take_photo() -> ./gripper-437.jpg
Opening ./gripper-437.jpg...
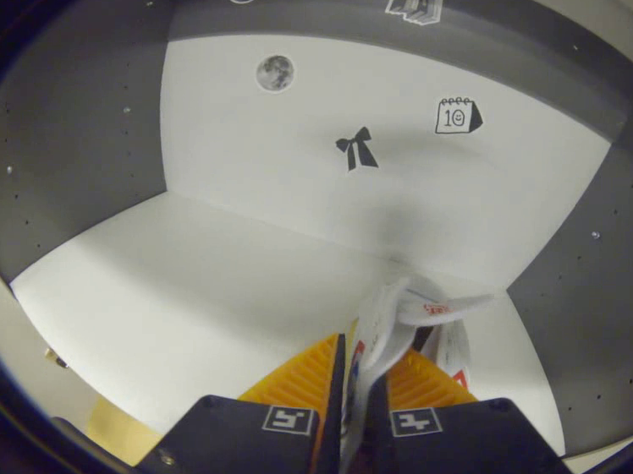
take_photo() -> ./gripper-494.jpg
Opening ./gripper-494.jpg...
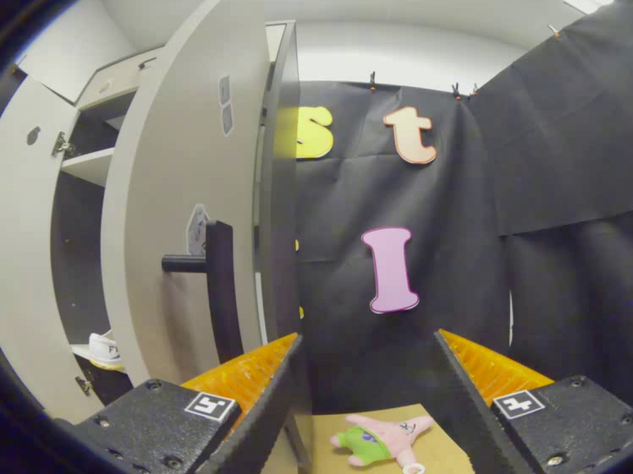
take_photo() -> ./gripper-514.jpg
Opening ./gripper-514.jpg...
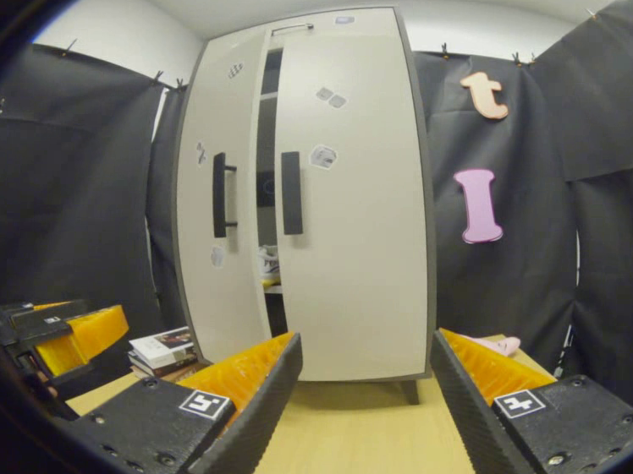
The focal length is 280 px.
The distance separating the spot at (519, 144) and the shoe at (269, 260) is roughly 42 inches.
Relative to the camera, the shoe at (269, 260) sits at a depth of 20 inches.
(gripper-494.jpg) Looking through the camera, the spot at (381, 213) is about 34 inches away.
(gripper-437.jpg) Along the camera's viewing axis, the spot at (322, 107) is 9 inches out.
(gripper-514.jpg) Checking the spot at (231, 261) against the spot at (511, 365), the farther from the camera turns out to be the spot at (231, 261).
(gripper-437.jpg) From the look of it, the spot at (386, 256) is 12 inches from the camera.
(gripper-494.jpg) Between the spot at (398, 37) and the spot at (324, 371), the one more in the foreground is the spot at (324, 371).
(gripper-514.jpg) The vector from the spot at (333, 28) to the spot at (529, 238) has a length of 41 inches.
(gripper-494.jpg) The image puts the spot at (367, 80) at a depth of 38 inches.
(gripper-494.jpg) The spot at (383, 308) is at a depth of 32 inches.
